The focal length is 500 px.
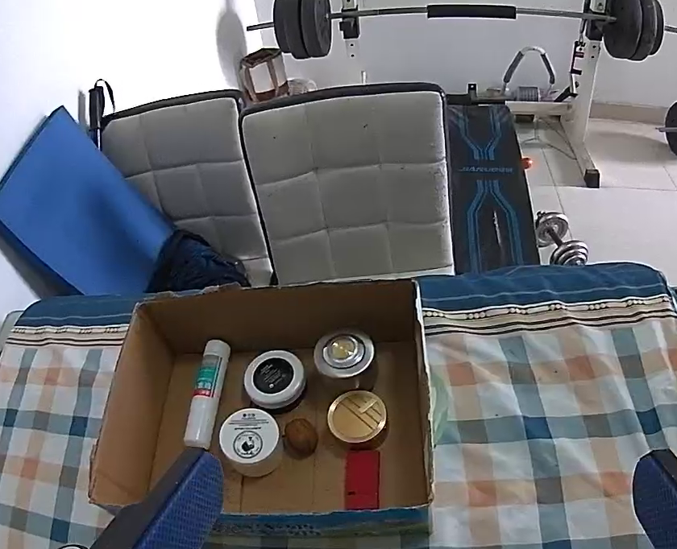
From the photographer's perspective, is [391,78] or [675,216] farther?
[391,78]

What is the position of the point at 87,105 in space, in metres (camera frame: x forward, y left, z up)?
(1.064, 0.632, 0.418)

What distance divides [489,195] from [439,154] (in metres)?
0.83

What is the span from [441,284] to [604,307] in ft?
0.72

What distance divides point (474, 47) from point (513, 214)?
38.07 inches

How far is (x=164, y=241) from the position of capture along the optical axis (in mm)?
1163

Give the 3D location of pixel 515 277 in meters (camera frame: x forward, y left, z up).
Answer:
(0.634, -0.235, -0.002)

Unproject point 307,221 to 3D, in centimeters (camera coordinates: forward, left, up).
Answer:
(105.2, 6.7, 11.2)

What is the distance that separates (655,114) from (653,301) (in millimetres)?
2253

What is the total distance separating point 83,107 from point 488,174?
1.36 metres

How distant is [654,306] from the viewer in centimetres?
54.1

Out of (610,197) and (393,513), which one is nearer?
(393,513)

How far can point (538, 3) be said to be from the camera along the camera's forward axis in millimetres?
1907

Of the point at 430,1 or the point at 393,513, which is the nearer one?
the point at 393,513

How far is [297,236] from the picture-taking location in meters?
1.07

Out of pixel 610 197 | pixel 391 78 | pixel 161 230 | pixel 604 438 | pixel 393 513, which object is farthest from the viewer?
pixel 391 78

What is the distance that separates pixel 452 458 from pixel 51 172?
91.4 centimetres

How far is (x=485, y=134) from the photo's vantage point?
1.87 meters

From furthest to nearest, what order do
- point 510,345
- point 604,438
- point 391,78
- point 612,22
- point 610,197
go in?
point 391,78 → point 610,197 → point 612,22 → point 510,345 → point 604,438

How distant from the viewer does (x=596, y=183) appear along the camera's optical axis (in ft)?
6.21

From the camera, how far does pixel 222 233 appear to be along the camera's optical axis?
47.52 inches

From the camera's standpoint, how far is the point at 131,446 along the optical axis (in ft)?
1.67

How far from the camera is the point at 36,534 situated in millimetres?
492
